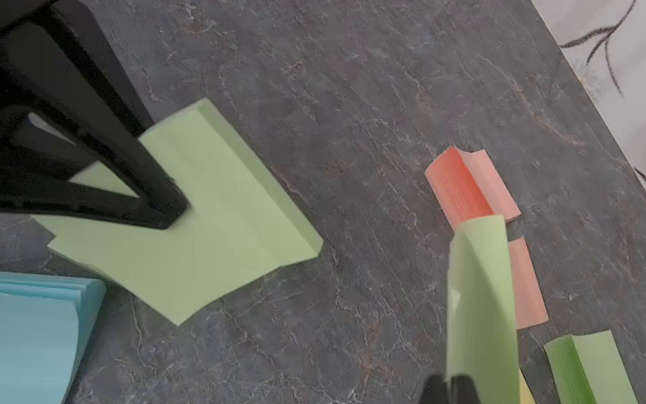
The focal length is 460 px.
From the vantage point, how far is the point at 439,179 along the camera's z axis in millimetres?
441

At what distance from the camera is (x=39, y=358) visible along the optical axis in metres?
0.33

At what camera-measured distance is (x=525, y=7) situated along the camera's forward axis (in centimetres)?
65.1

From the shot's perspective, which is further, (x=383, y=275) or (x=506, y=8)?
(x=506, y=8)

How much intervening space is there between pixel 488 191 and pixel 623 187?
0.22 m

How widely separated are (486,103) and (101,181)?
0.45 meters

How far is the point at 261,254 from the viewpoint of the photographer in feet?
0.69

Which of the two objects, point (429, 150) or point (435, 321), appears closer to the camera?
point (435, 321)

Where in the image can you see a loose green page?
(478,304)

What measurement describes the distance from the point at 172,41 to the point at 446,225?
1.029 ft

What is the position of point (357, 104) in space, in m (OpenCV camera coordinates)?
(0.040, -0.099, 0.491)

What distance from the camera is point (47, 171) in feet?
0.63

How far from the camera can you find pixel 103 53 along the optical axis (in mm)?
201

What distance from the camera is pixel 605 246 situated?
0.47 metres

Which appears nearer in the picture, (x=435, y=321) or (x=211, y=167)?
(x=211, y=167)

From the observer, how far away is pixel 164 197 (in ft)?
0.64

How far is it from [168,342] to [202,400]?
0.145 ft

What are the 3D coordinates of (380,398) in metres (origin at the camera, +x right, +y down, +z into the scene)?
(0.049, 0.138, 0.368)
